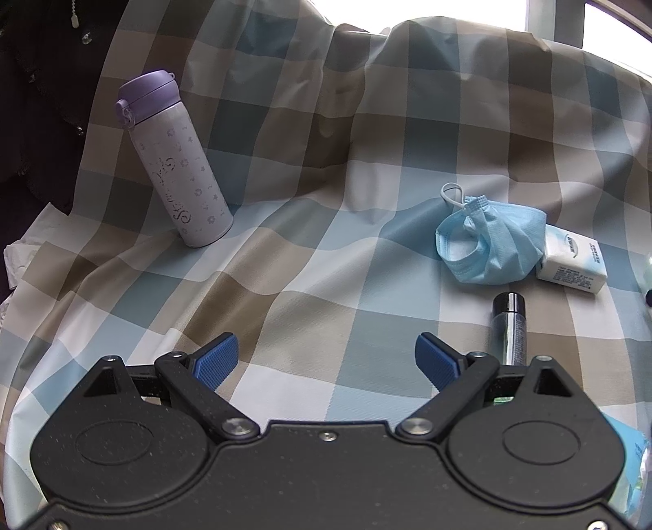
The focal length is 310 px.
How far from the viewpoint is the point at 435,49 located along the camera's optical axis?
268mm

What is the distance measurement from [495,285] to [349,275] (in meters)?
0.12

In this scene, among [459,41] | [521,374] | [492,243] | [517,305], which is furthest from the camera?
[459,41]

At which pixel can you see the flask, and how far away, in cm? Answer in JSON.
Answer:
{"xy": [179, 163], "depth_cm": 24.8}

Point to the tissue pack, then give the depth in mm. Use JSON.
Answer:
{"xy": [573, 263], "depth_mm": 198}

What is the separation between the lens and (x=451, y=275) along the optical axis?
0.775 feet

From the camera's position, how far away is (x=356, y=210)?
305 millimetres

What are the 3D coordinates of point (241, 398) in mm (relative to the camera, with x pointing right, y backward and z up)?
(-56, -179, -86)

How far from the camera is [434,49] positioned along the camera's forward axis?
10.58 inches

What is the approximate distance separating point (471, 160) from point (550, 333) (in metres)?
0.20

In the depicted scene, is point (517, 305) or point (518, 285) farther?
point (518, 285)

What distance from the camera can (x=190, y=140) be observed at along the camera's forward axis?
0.25 metres

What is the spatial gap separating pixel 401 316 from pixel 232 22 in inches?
14.07

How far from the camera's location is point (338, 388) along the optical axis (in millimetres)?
182

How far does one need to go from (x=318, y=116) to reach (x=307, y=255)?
15.3 cm

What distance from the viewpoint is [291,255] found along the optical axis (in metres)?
0.27

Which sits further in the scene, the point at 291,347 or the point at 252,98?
the point at 252,98

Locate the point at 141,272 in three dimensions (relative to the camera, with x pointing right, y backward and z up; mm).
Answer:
(-199, -281, -7)

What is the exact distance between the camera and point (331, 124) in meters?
0.30
